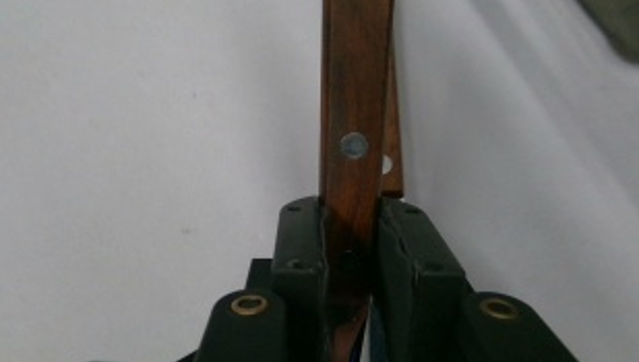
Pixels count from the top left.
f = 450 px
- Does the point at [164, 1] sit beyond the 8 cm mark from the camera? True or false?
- true
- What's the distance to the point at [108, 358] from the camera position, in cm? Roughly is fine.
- About 13 cm.
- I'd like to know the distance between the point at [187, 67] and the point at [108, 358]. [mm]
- About 99 mm.
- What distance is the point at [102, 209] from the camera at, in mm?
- Its depth is about 146 mm.
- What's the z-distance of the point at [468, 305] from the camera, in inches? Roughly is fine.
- That's 3 in.
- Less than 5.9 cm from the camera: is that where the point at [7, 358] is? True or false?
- false
